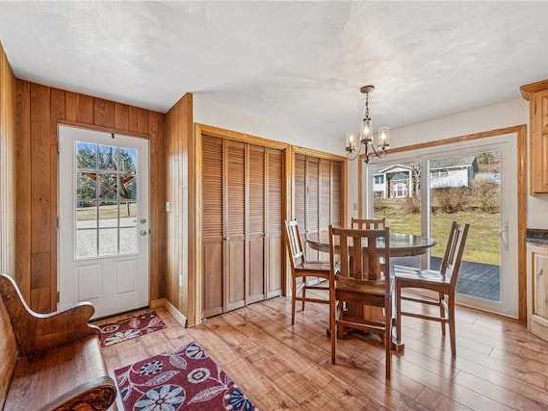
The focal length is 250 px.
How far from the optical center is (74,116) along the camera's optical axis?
252 centimetres

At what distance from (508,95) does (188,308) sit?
3.93 m

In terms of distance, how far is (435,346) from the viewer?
2.17 meters

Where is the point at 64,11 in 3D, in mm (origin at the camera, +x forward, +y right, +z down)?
(1462, -1213, -1125)

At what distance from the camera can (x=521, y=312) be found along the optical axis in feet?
8.67

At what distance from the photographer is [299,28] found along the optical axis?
1.62 m

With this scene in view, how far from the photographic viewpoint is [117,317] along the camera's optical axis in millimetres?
2741

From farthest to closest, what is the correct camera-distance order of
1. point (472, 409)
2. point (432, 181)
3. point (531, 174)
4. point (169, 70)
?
point (432, 181) → point (531, 174) → point (169, 70) → point (472, 409)

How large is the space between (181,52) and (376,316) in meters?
2.79

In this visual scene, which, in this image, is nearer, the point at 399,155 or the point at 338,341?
the point at 338,341

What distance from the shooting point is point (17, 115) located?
2245mm

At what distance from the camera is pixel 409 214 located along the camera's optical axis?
142 inches

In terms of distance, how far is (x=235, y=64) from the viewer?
6.67 feet

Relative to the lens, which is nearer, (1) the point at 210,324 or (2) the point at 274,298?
(1) the point at 210,324

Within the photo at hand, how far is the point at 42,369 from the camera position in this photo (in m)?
1.24

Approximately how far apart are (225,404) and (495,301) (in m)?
3.06

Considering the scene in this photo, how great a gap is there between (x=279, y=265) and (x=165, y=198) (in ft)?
5.53

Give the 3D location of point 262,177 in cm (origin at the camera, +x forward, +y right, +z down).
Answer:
(323, -15, -36)

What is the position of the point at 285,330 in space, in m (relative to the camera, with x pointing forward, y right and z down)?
(2.45, 0.11, 1.21)

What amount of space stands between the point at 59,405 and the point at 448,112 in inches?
158

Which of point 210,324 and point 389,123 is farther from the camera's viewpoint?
point 389,123

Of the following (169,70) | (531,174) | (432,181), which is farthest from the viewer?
(432,181)

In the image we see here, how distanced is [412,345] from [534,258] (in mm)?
1433
